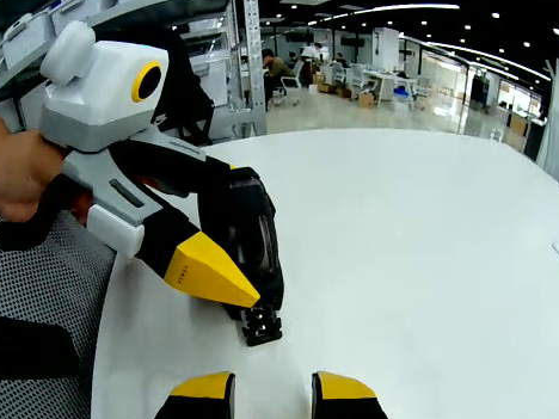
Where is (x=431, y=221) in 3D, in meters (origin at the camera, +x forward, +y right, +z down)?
(0.254, 0.175, 0.008)

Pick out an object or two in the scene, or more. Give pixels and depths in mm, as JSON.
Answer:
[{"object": "tape measure", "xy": [246, 226], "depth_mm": 149}]

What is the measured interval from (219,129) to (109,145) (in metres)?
1.036

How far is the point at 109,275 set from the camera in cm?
22.7

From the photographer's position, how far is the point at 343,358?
141 millimetres

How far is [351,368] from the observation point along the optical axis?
13.5 cm

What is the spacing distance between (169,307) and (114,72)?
0.581ft

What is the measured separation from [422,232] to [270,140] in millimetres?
341

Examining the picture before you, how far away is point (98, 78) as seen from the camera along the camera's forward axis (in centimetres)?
10.3

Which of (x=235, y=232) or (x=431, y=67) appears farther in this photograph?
(x=431, y=67)

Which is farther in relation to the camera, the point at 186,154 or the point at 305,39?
the point at 305,39

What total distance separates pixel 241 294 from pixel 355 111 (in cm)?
409.4

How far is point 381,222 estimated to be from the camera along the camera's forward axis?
254 millimetres

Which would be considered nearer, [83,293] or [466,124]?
[83,293]

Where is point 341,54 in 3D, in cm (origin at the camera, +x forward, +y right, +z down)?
(480.4, 136.6, -353.9)

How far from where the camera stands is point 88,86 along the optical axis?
10.2cm

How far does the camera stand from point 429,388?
0.372 ft

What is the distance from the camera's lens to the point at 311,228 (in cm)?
25.0
